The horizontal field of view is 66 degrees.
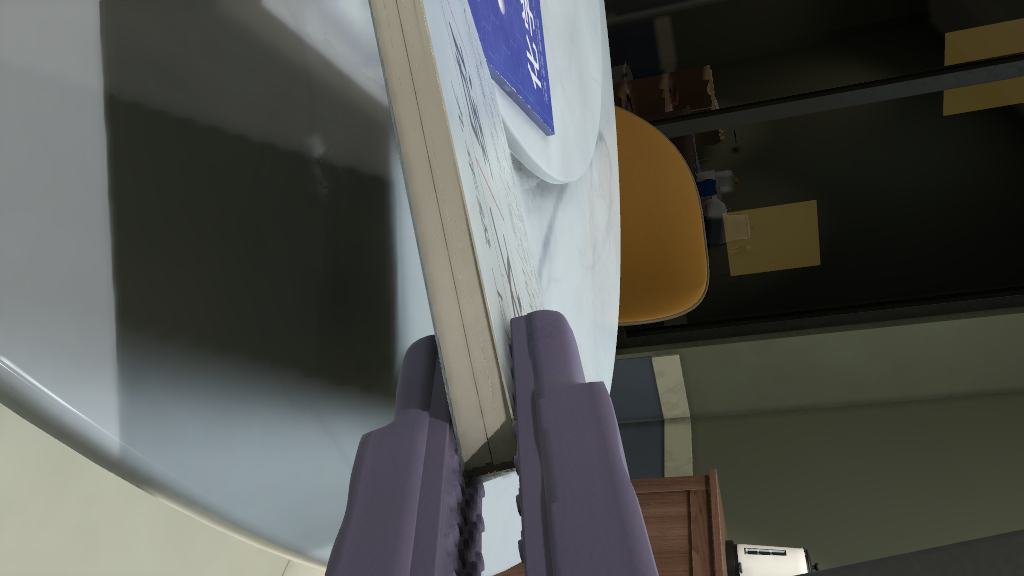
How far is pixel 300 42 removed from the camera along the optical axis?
1.049ft

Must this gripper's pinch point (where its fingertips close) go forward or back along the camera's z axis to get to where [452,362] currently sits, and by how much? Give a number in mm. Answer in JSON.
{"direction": "back", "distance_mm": 31}

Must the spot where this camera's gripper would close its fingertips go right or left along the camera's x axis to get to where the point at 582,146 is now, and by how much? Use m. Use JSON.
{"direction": "right", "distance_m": 0.073}

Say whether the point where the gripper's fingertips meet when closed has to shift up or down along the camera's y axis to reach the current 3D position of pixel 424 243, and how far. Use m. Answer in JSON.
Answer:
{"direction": "up", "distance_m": 0.022}

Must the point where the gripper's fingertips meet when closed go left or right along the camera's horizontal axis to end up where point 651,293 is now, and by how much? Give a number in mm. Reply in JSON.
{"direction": "right", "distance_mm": 241}

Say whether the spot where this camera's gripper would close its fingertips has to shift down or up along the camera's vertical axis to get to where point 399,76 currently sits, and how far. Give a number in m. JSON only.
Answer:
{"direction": "up", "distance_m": 0.050}

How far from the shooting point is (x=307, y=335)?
0.30 m

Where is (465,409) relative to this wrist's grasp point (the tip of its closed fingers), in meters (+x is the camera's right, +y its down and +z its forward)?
(-0.004, 0.003, -0.032)

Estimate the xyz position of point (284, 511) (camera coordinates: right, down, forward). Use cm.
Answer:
(-7.7, 7.5, 26.8)

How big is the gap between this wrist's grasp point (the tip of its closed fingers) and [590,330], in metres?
0.72

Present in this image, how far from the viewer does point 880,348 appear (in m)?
2.83

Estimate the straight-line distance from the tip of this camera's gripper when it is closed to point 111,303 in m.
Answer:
0.11

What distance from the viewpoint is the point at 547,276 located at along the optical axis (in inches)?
27.35

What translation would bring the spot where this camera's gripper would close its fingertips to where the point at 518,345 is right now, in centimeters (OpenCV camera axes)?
(0.4, -0.5, -1.6)

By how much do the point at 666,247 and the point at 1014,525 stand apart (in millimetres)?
1756

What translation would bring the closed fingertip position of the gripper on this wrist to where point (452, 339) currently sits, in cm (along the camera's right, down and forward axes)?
(-0.6, -0.7, -3.0)

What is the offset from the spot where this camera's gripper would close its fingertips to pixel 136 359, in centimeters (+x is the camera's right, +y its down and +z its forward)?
(-9.7, 0.4, 5.9)

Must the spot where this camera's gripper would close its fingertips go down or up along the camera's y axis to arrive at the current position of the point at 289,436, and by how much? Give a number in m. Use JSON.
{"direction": "down", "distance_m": 0.036}

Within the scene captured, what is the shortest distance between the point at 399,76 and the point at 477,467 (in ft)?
0.21
